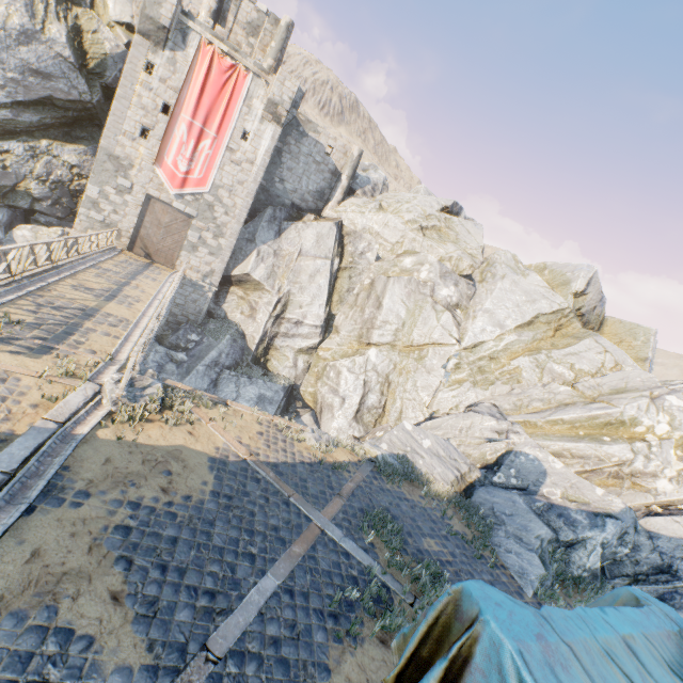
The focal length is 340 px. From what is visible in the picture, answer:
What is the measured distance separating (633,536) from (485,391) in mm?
9031

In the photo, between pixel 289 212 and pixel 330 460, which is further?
pixel 289 212

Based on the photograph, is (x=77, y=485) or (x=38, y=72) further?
(x=38, y=72)

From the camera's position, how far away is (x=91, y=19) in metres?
20.3

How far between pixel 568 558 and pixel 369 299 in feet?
60.2

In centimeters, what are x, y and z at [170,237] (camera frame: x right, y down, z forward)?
(-1168, -710, 2330)

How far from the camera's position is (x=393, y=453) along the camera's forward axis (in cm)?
1170

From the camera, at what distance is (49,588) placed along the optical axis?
412 centimetres

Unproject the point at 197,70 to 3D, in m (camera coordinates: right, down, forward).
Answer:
(-8.63, -16.26, 20.53)

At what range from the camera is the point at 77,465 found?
588 cm

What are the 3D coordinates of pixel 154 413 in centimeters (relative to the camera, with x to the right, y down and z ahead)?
(-445, 171, 811)

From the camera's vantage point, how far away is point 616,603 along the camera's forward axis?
391 centimetres

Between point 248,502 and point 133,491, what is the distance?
6.83 ft

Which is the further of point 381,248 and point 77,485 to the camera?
point 381,248

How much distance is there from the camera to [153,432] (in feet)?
24.7

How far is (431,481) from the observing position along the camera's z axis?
11.0 meters

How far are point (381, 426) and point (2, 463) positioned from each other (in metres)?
17.2

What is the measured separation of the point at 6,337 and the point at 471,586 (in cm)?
1065

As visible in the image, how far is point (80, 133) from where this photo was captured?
2145 centimetres

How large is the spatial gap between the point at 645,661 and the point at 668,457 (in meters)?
13.9

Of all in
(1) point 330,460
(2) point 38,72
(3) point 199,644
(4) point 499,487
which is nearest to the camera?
(3) point 199,644

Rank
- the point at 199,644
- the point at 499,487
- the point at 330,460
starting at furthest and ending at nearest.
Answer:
the point at 499,487 > the point at 330,460 > the point at 199,644

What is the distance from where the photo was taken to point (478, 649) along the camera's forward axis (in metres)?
2.47
